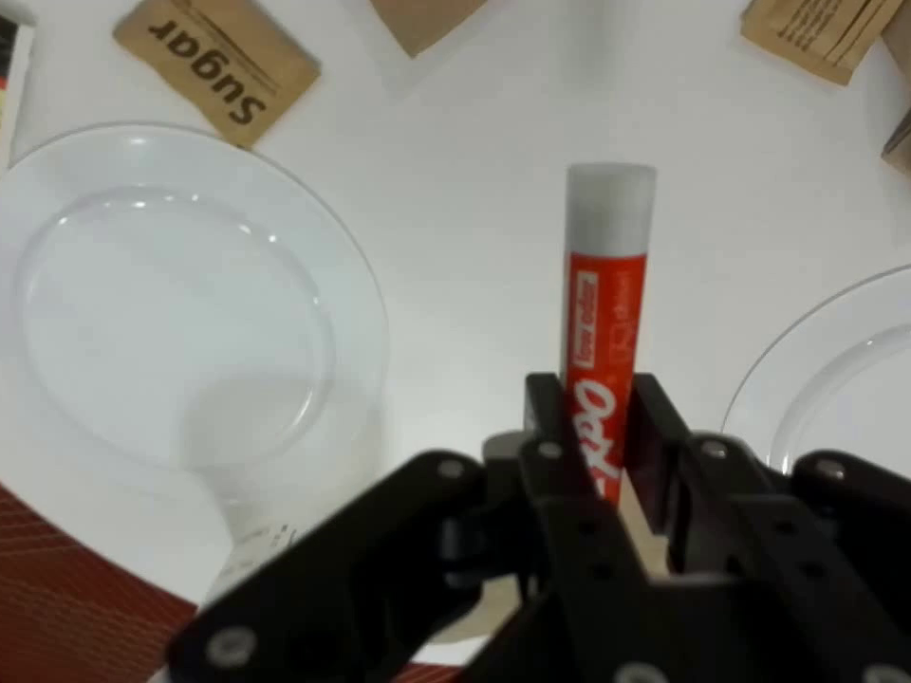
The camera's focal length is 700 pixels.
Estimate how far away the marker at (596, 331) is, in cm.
14.4
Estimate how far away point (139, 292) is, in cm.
30.0
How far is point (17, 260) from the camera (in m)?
0.293
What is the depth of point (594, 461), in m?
0.156
